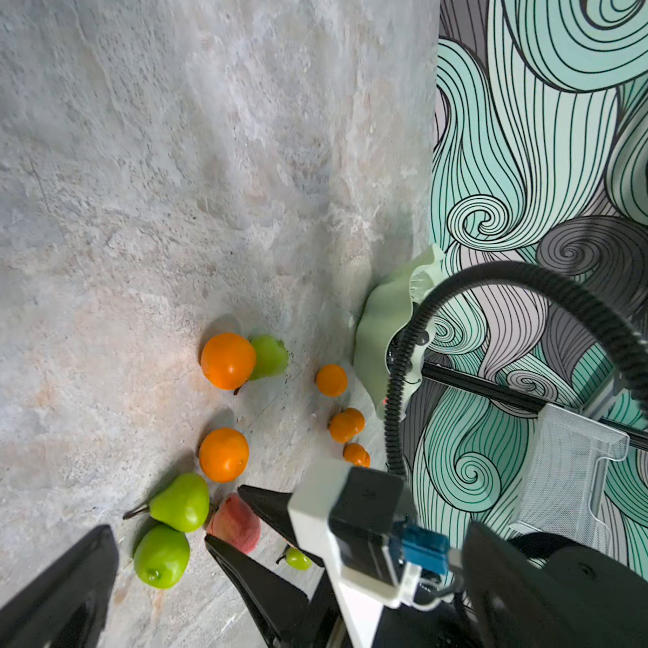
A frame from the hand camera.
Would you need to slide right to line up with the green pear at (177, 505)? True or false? false
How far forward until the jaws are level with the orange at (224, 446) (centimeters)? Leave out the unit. 11.8
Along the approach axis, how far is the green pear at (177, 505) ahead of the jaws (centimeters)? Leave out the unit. 8.7
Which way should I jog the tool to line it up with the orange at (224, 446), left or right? left
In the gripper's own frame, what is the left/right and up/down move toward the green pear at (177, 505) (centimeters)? 6.4 to the left and 9.0 down
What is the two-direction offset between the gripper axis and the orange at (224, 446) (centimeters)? 4.1 to the left and 7.9 down
